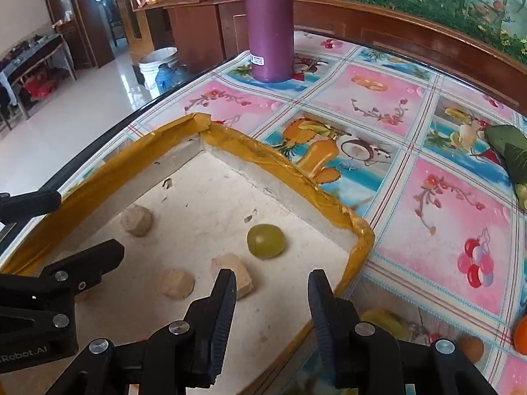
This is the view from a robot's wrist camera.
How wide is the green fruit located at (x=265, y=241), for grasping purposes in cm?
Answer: 2.5cm
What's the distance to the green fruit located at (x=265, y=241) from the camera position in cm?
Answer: 17.8cm
